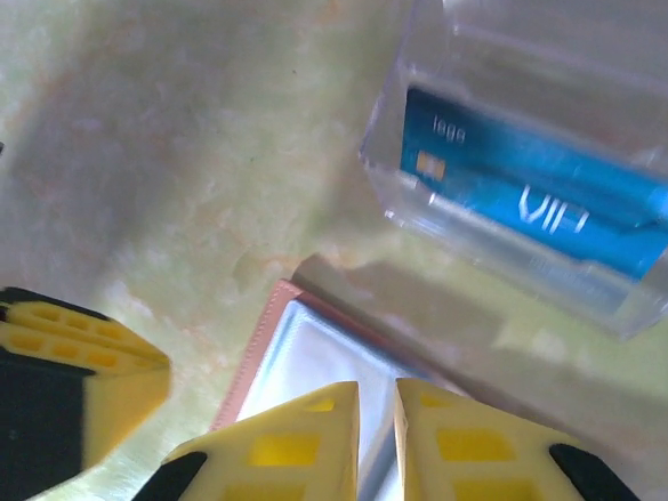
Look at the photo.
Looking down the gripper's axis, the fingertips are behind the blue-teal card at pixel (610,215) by 1.9 in.
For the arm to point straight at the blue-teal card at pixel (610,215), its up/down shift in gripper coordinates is 0.9 in up.
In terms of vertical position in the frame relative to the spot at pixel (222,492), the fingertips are further up.
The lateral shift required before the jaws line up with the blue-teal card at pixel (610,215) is 2.7 in to the right.
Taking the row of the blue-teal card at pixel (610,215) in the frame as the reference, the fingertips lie below it.
